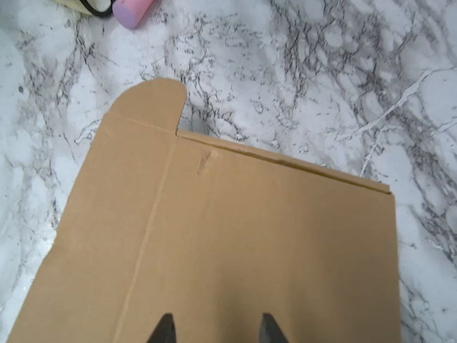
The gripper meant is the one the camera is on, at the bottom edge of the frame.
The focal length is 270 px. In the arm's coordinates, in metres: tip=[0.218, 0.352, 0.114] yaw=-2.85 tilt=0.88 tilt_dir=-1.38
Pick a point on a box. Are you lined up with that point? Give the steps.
Box: pixel (215, 232)
Going straight down, the gripper lands at: (204, 319)
Offset right in the image ~ 0.006 m
Offset up in the image ~ 0.043 m
Image right, in the arm's axes = (cos(yaw), sin(yaw)) = (cos(-2.85), sin(-2.85)) = (-0.958, -0.287)
Image up, in the arm's axes = (-sin(yaw), cos(yaw)) = (0.287, -0.958)
Move = offset right * image right + offset up * image up = 0.006 * (-0.958, -0.287) + 0.043 * (0.287, -0.958) = (0.007, -0.043) m
Goal = tip + move = (0.218, 0.352) + (0.007, -0.043) = (0.225, 0.309) m
Distance to move = sqrt(0.007**2 + (-0.043)**2) = 0.044 m
Lined up (within 0.02 m)? 0.044 >= 0.02, so no
